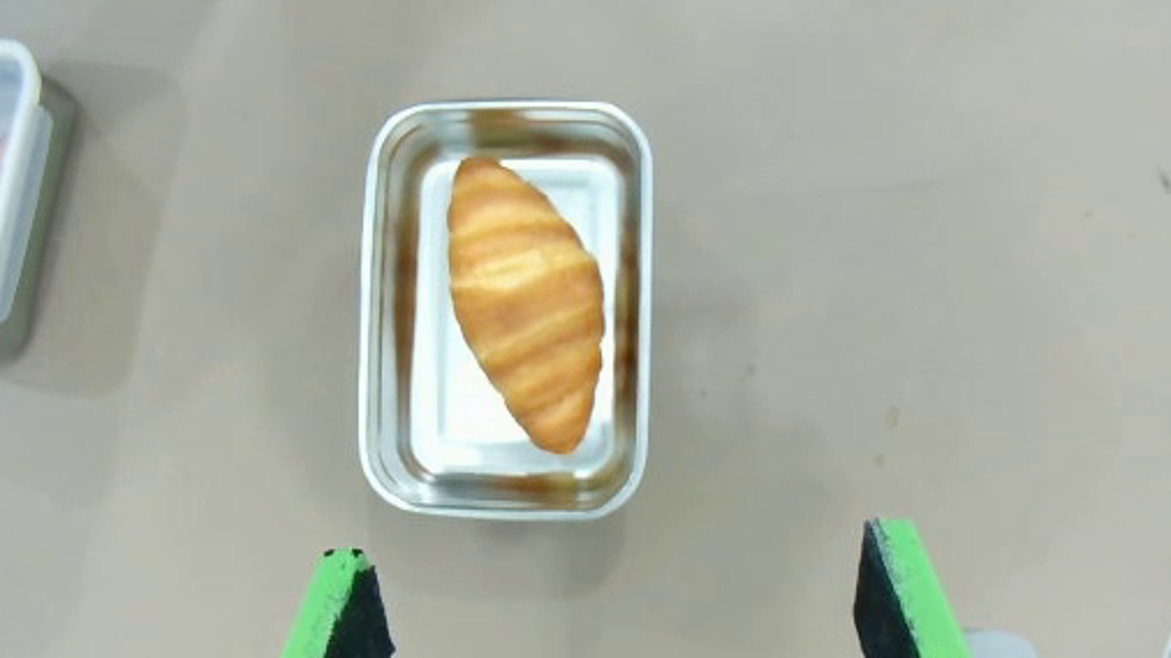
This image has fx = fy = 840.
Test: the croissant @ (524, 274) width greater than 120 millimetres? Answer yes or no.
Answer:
no
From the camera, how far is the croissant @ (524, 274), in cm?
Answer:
36.6
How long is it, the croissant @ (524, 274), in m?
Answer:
0.118
